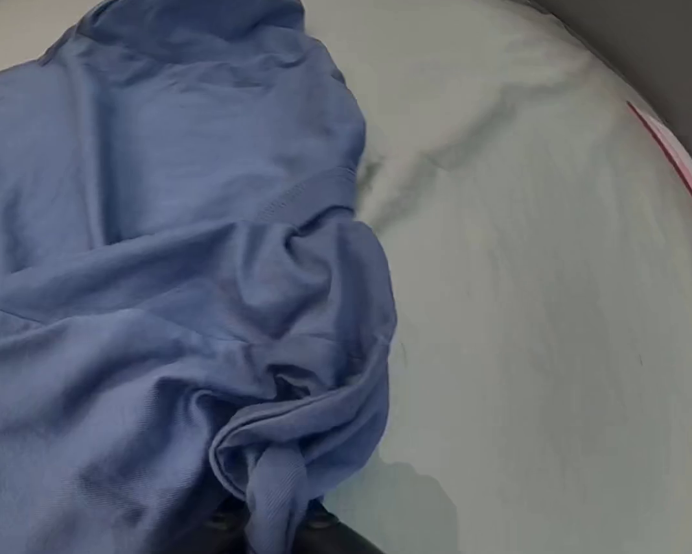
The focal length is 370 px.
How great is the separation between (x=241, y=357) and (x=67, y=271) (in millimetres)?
83

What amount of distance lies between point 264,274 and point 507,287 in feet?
0.39

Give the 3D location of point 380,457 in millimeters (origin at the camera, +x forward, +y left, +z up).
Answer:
(121, -14, -63)

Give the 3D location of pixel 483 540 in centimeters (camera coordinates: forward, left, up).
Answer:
(11.1, -5.8, -9.5)

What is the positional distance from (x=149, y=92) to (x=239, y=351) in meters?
0.20

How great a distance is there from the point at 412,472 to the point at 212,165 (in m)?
0.17

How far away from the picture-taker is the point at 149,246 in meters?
0.13

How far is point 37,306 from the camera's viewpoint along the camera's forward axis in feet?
0.37

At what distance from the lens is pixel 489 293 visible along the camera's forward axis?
169mm

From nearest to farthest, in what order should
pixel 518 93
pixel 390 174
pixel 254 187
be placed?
pixel 254 187
pixel 390 174
pixel 518 93

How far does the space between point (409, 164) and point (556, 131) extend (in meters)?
0.19

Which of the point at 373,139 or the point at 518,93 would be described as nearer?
the point at 373,139

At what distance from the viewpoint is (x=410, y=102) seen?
0.24 meters

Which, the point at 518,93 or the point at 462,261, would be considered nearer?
the point at 462,261

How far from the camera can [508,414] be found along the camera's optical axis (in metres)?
0.14

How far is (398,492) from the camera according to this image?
0.379 ft

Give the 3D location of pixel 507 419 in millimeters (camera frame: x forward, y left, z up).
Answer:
(139, -70, -56)

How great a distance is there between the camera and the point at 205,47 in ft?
0.75

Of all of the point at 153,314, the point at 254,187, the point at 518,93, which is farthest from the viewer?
the point at 518,93

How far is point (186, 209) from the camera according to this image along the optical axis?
153mm

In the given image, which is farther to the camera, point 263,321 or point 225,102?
point 225,102

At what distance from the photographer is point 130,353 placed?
0.11 metres

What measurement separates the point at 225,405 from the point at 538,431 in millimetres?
130
